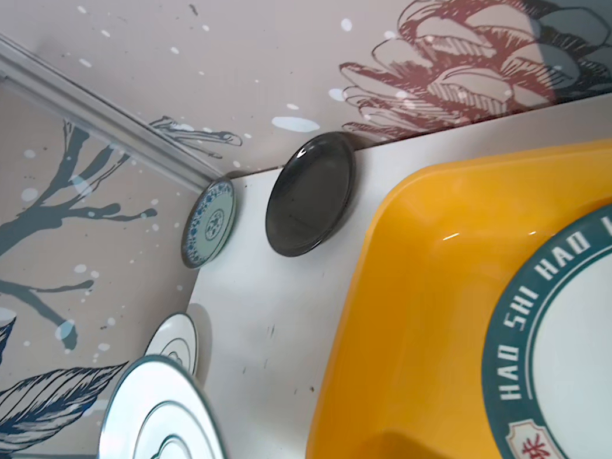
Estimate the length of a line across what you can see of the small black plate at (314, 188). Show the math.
Physical size: about 14.9 cm
Edges: (282, 254), (341, 133)
Size in pixels = sqrt((341 - 282)^2 + (254 - 133)^2) = 135 px
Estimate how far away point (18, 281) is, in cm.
54.2
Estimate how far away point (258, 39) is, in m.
0.376
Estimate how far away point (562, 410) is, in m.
0.217
